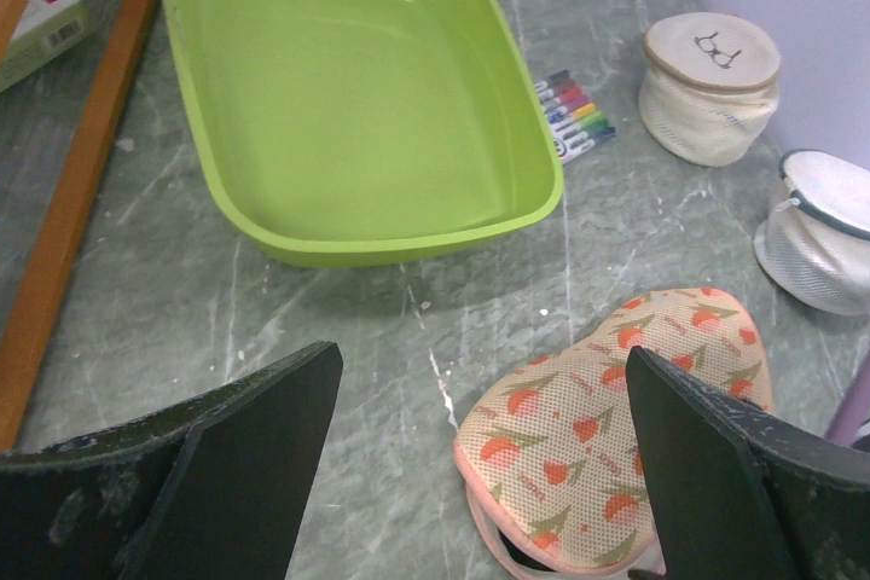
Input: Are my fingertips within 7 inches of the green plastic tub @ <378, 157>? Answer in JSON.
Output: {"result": false}
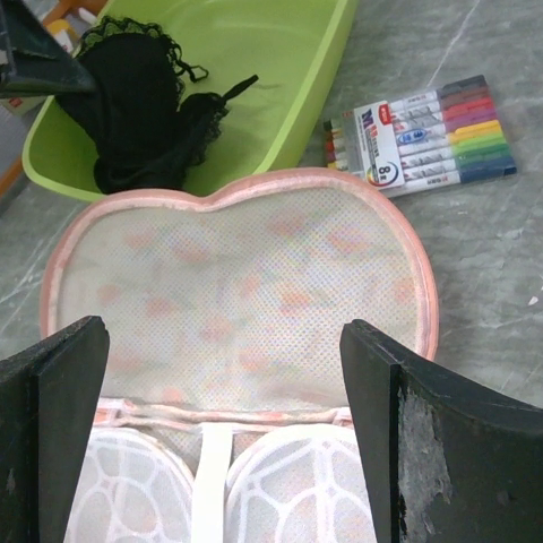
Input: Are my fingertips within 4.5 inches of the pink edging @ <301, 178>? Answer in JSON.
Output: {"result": false}
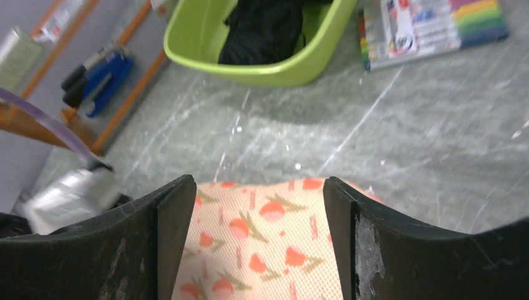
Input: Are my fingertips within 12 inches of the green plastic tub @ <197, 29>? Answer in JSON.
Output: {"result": false}
